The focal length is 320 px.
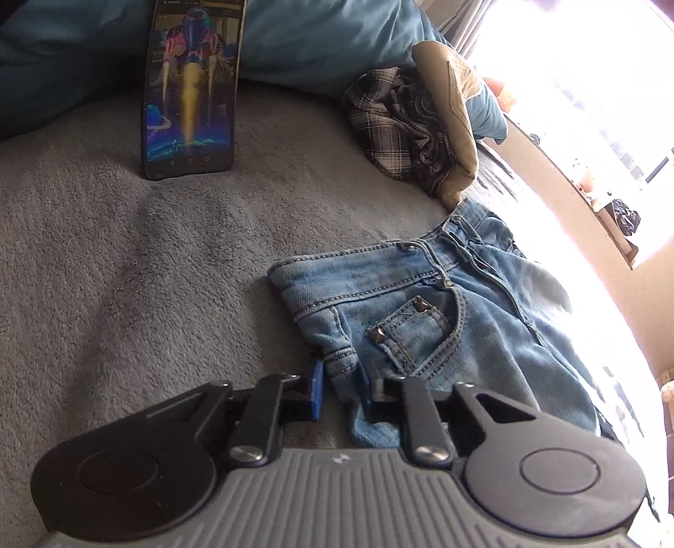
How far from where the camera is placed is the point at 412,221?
285 millimetres

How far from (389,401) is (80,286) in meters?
0.145

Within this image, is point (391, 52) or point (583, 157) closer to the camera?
point (391, 52)

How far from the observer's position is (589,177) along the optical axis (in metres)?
1.382

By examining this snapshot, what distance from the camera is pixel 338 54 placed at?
26.8 centimetres

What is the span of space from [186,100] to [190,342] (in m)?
0.165

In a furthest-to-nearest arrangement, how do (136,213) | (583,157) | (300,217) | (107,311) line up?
(583,157), (300,217), (136,213), (107,311)

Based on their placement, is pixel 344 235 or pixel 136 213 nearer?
pixel 136 213

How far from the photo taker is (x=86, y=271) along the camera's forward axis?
117mm

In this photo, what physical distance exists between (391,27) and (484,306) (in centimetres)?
35.2

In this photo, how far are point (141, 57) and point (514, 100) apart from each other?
5.946 feet

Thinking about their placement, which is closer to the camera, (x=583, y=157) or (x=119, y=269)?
(x=119, y=269)

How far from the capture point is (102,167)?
15.3cm

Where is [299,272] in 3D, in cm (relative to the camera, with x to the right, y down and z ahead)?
(-2.1, -0.7, 16.0)

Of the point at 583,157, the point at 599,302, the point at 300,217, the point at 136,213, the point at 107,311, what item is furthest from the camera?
the point at 583,157

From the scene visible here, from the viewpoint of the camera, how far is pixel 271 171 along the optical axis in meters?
0.230

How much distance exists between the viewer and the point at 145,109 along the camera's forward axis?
15.4 centimetres

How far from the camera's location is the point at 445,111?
0.979 ft

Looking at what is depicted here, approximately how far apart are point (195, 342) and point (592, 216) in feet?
5.776

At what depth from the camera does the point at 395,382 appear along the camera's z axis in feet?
0.320

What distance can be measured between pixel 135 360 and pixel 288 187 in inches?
6.47

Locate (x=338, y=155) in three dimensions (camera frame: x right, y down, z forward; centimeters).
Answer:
(-0.2, -12.9, 29.0)

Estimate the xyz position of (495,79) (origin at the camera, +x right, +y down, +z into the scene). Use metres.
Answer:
(0.833, -1.114, 1.267)
